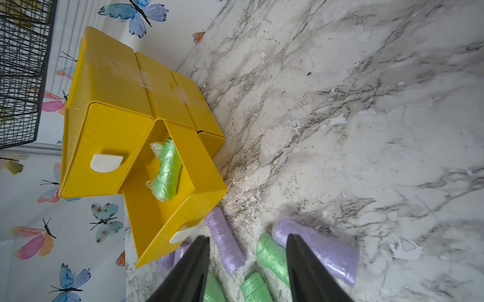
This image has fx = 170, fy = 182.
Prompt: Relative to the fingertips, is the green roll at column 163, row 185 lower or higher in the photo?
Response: Higher.

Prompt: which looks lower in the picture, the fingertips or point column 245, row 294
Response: Point column 245, row 294.

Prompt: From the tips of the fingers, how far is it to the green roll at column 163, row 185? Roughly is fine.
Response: 244 millimeters.

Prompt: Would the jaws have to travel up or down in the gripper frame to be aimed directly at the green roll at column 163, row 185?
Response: Down.

